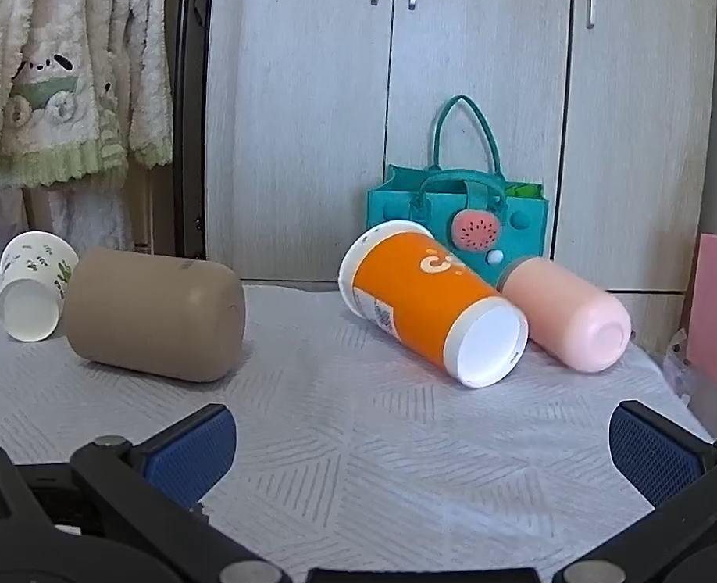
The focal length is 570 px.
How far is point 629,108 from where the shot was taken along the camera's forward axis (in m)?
1.045

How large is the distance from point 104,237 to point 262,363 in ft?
2.860

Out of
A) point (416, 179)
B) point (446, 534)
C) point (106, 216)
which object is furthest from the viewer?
point (106, 216)

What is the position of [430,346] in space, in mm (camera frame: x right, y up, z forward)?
(46, -35, 368)

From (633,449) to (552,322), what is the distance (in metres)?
0.288

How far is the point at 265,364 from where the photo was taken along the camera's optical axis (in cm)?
38.0

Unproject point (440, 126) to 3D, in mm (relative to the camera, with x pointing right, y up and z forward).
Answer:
(145, 300, 1020)

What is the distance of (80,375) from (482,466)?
254 millimetres

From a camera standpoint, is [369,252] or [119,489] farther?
[369,252]

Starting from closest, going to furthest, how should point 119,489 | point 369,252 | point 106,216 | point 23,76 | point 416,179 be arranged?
point 119,489 < point 369,252 < point 23,76 < point 416,179 < point 106,216

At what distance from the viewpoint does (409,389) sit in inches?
14.14

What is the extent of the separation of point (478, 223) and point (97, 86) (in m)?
0.659

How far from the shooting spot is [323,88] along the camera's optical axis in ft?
3.418

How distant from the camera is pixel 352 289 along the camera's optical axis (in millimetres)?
431

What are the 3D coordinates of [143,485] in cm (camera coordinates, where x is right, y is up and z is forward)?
(-3.2, -2.8, 7.7)

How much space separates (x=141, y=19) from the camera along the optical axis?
932 mm

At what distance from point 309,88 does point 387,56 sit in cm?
15.6

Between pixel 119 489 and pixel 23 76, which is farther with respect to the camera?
pixel 23 76

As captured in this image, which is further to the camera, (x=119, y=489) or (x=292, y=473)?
(x=292, y=473)

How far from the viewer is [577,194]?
1099 mm

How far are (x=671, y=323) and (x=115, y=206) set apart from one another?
4.046 ft

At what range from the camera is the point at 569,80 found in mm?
1032

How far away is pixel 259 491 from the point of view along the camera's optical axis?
255mm
